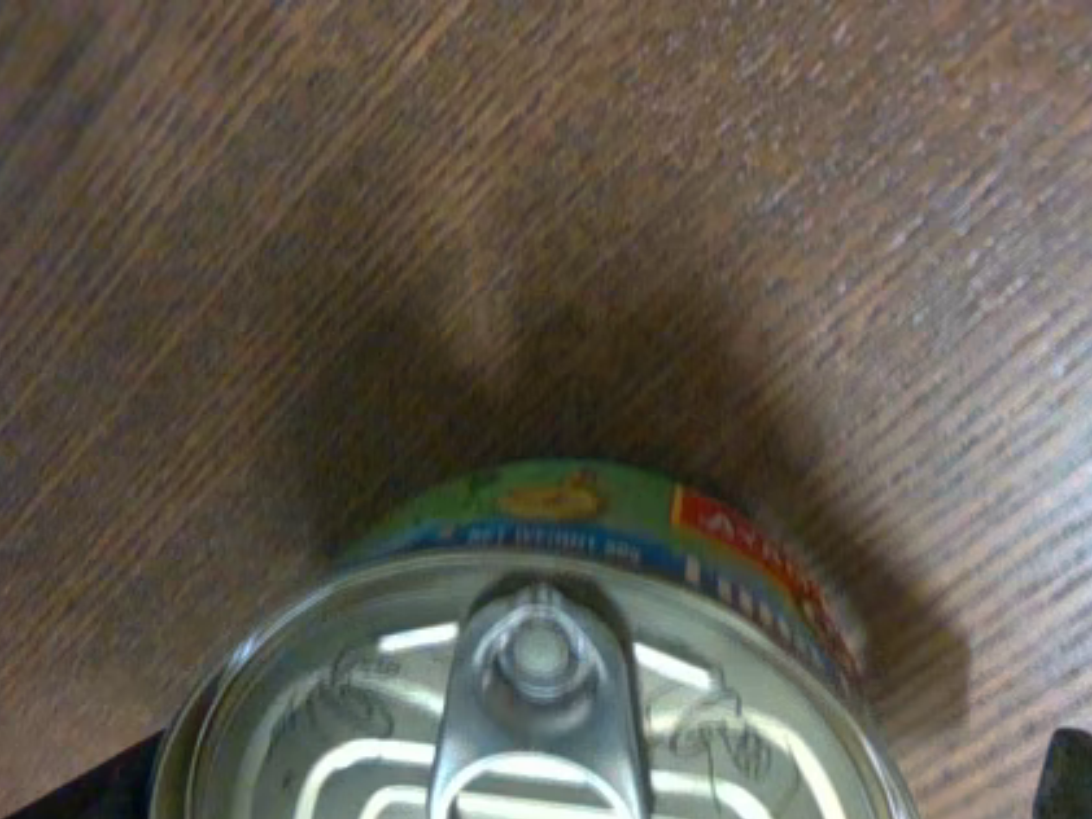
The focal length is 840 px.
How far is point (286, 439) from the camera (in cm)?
10.5
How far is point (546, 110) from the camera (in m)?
0.091
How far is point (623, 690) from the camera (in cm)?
7.2
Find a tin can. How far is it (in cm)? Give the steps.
Pixel: (530, 739)
Edges: (193, 697), (857, 697)
Apparent size = 857 - 193 = 664 px
Actual size ~ 6.0 cm
Depth = focal length * actual size / apparent size = 840 * 6.0 / 664 = 7.6 cm
